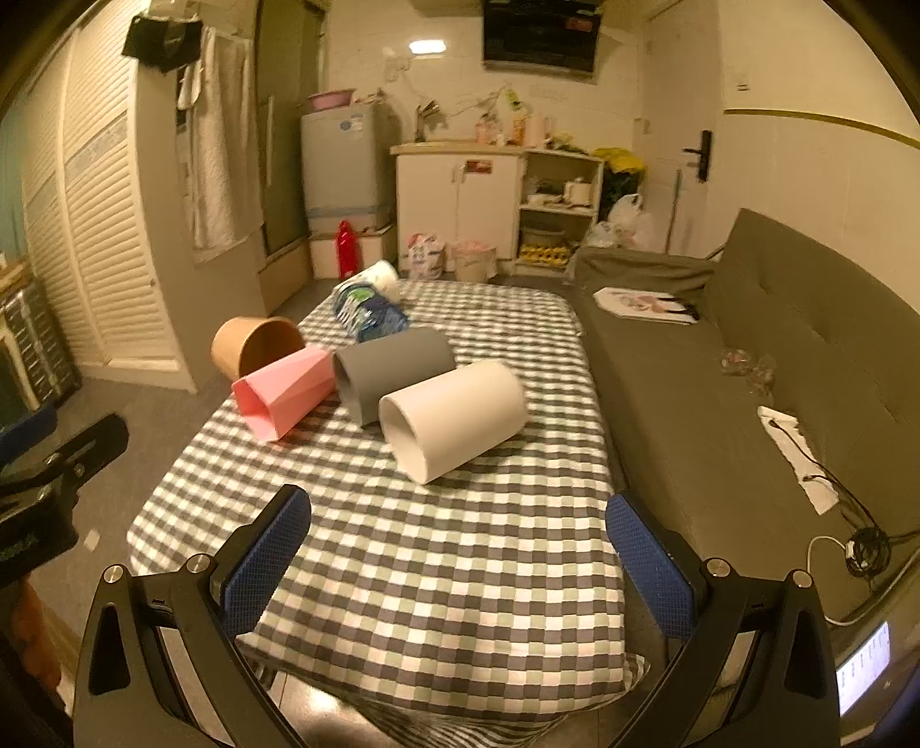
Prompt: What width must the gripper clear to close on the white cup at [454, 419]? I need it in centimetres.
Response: about 6.6cm

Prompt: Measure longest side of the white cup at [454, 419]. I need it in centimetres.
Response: about 11.8cm

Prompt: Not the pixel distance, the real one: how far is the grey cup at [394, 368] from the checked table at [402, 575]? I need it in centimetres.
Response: about 16.3cm

